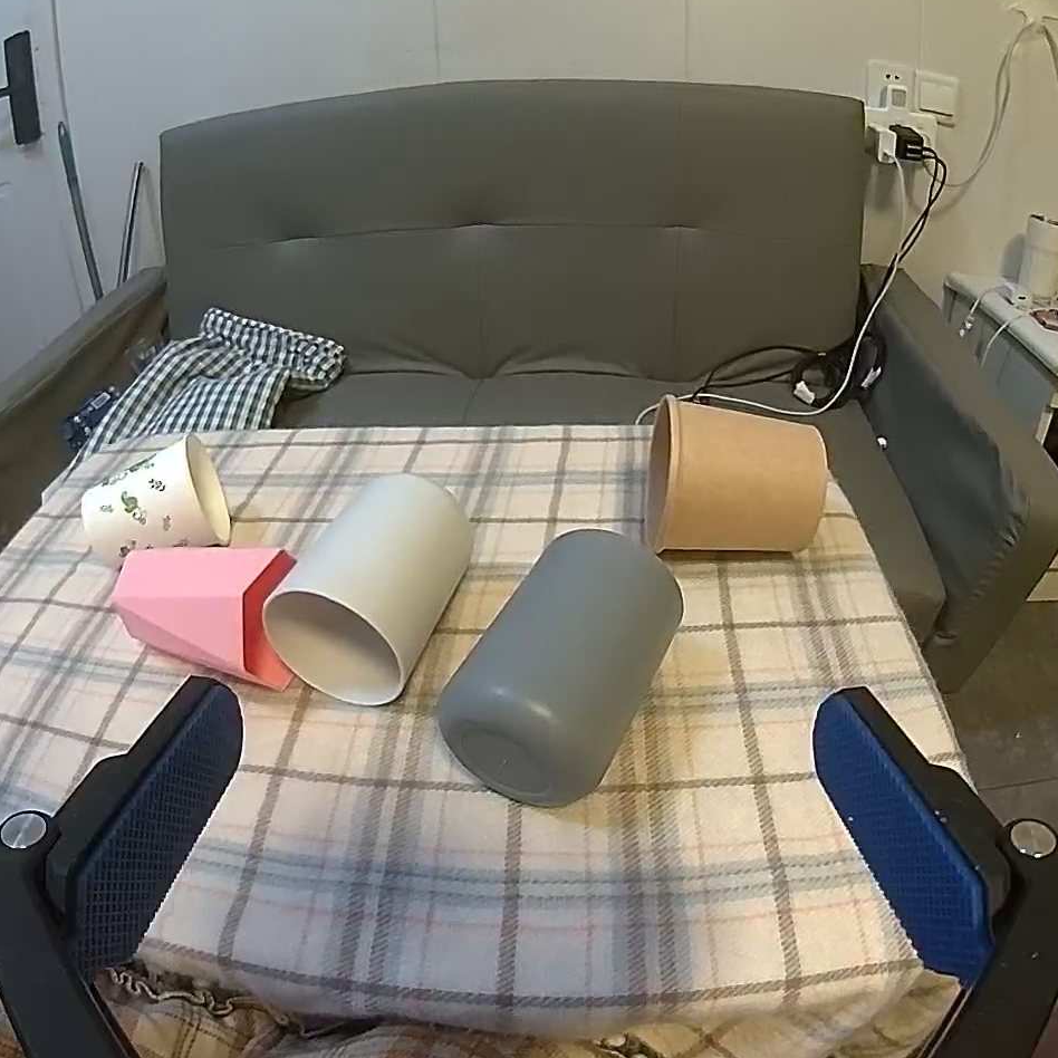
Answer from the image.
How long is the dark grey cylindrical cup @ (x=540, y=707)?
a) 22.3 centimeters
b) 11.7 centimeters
b
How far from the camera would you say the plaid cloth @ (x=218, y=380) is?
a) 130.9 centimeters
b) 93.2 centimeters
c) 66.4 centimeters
b
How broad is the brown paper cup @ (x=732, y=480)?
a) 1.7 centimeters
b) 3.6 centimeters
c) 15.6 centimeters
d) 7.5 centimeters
d
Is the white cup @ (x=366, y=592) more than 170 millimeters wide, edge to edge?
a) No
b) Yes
a
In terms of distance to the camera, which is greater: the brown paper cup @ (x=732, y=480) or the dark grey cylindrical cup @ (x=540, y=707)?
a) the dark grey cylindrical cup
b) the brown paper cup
b
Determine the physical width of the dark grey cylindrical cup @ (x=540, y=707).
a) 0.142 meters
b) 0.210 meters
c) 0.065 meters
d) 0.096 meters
c
